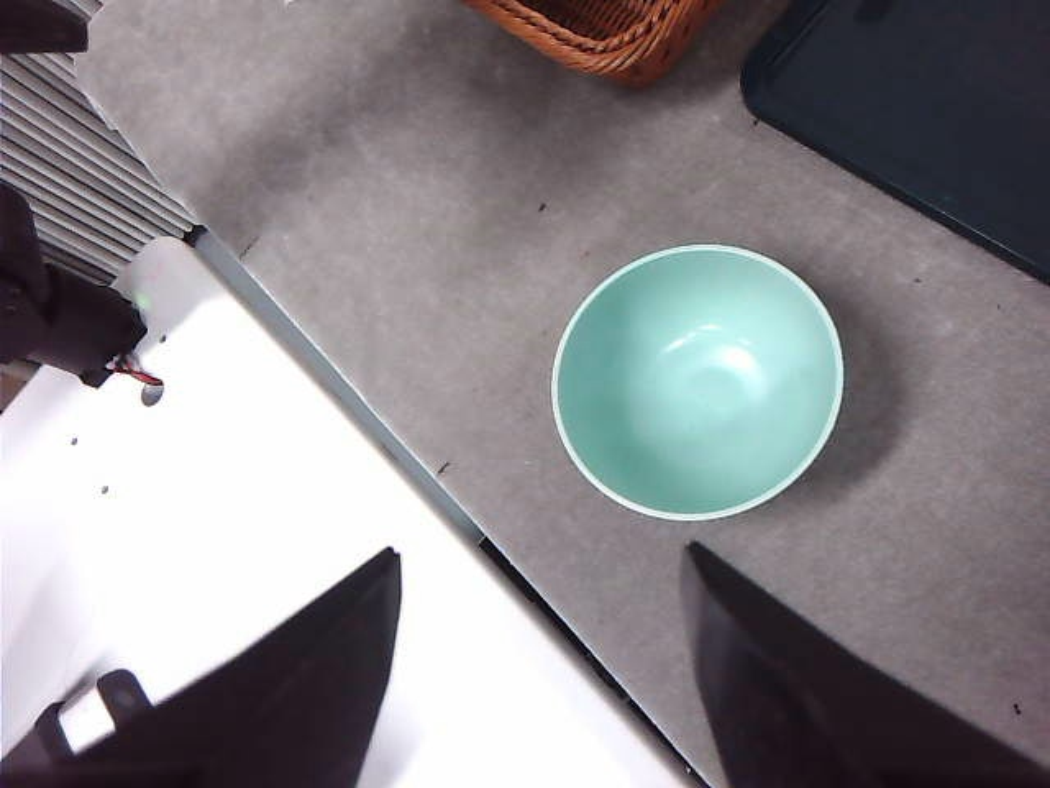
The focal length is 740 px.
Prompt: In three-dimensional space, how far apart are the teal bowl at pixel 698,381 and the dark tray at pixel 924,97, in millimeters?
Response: It's about 174 millimeters.

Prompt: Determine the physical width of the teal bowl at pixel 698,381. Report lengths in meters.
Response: About 0.122 meters, judging by the image.

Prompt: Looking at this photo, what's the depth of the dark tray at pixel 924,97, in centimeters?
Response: 35.8 centimeters or so.

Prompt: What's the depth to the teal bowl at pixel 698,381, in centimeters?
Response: Roughly 36.1 centimeters.

